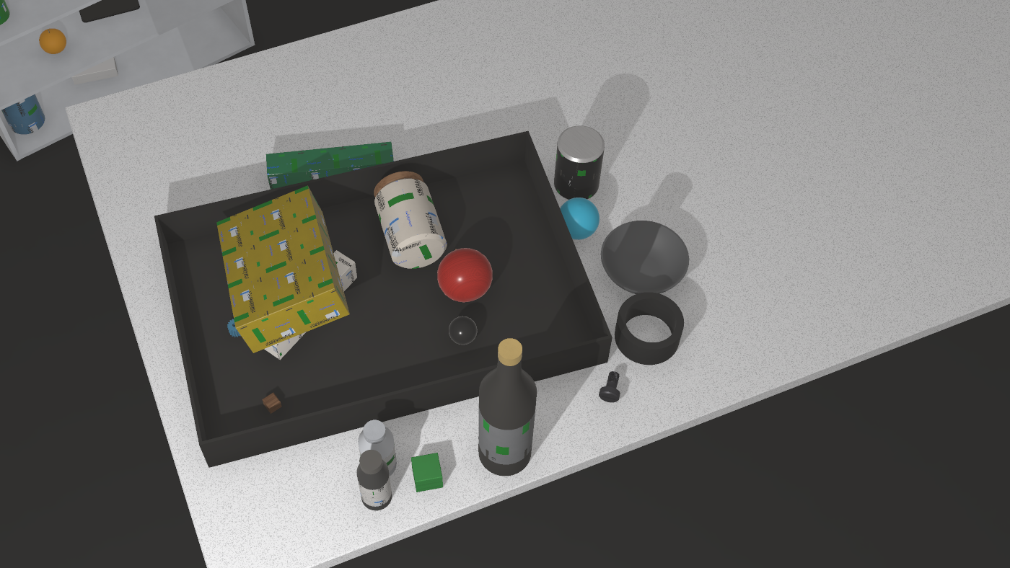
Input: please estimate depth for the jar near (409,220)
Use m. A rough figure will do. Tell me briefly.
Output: The jar near (409,220) sits 1.9 m from the camera.
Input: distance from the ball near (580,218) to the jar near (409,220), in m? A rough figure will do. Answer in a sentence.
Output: The straight-line distance between the ball near (580,218) and the jar near (409,220) is 0.3 m.
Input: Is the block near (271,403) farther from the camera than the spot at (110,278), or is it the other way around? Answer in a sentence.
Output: Checking the block near (271,403) against the spot at (110,278), the farther from the camera turns out to be the spot at (110,278).
